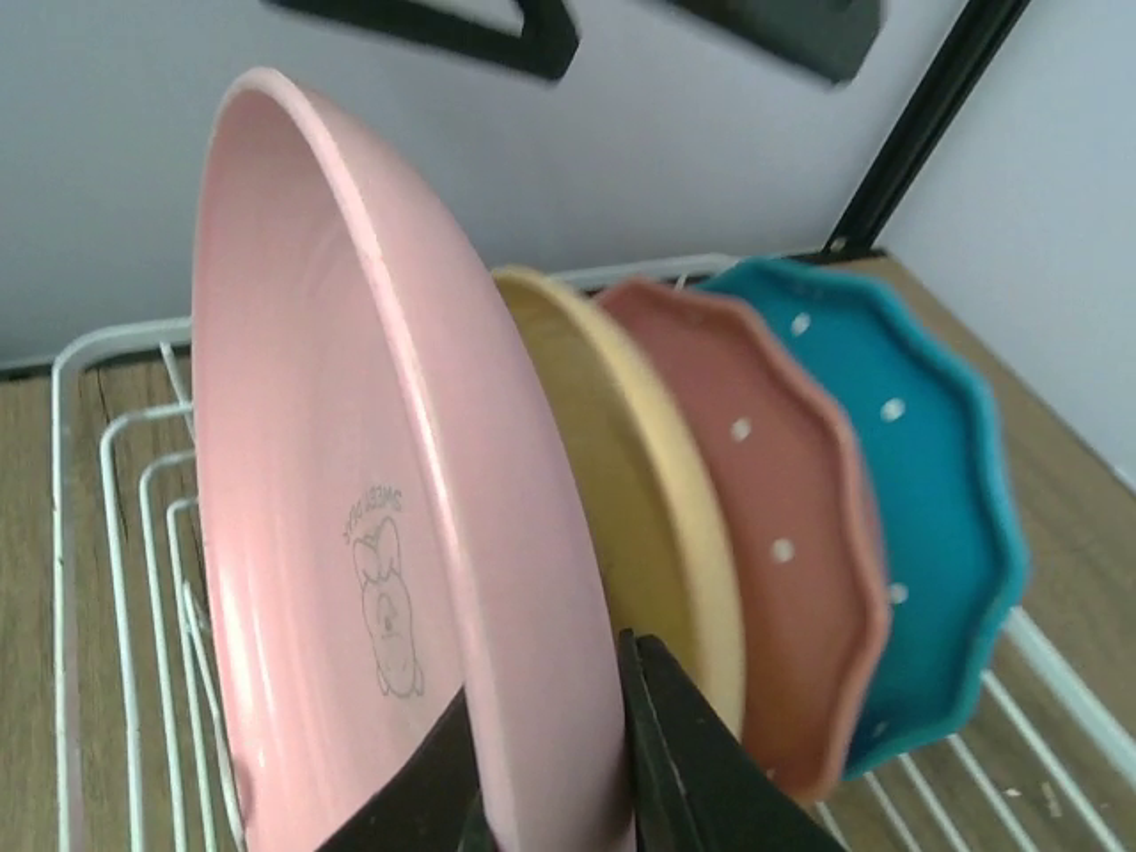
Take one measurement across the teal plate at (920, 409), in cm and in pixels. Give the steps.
Real size ≈ 15.2 cm
Opposite edges: (826, 271), (960, 727)
Size in the image = √((960 − 826)² + (727 − 271)²) = 475 px
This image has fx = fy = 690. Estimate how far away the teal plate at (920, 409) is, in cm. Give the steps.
Depth = focal length × real size ÷ size in the image = 690 × 15.2 ÷ 475 = 22.1 cm
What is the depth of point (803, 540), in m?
0.207
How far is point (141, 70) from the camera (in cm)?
33.2
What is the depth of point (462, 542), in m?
0.062
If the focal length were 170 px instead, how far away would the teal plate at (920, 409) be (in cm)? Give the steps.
Depth = focal length × real size ÷ size in the image = 170 × 15.2 ÷ 475 = 5.4 cm
